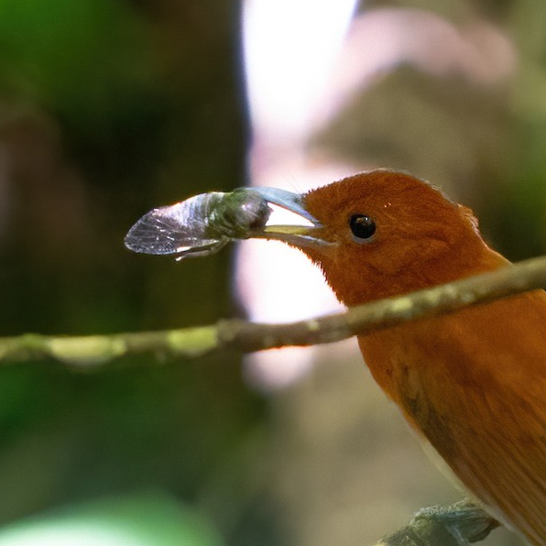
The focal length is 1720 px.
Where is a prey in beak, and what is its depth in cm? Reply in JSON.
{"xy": [222, 223], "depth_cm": 36.9}
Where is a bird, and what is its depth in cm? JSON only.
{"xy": [522, 455], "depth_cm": 38.6}
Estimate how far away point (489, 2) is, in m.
0.451
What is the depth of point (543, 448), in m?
0.383
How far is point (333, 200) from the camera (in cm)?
37.9
